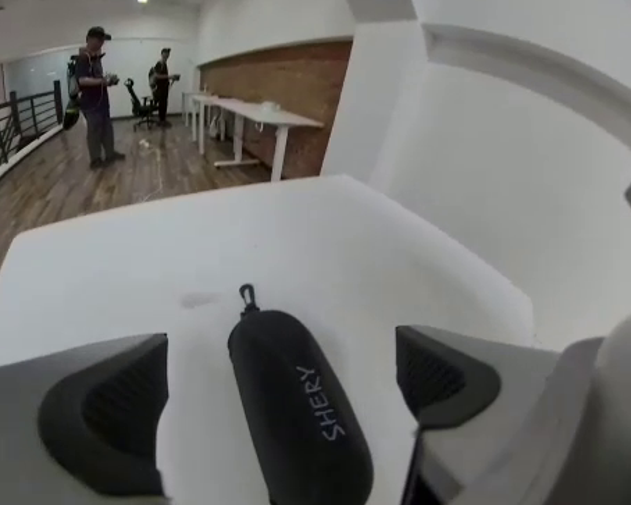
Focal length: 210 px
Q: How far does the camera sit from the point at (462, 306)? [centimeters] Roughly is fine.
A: approximately 33 cm
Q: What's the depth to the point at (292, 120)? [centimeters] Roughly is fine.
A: approximately 135 cm
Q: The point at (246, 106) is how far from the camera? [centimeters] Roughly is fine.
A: approximately 154 cm
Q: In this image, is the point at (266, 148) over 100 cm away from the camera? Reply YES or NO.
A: YES
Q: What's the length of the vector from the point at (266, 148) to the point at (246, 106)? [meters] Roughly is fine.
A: approximately 0.67 m
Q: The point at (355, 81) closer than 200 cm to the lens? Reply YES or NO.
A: YES
